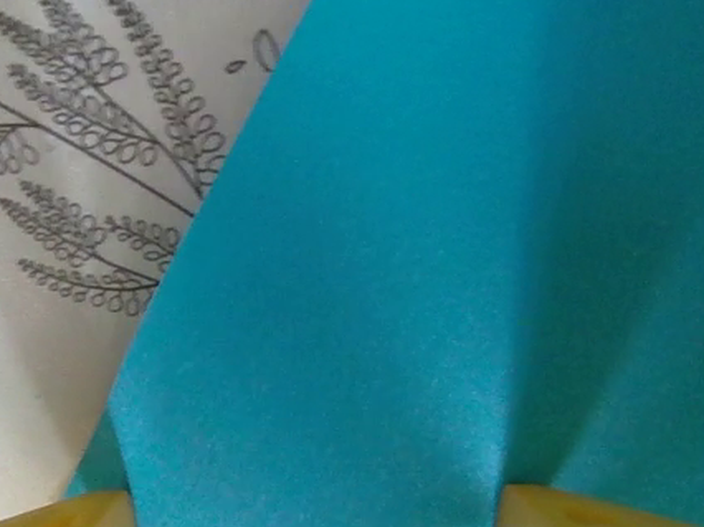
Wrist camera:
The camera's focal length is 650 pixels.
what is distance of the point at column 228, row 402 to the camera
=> Somewhere near 8 cm.
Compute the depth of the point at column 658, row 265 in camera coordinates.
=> 8 cm or so.
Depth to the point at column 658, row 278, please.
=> It's 8 cm away.
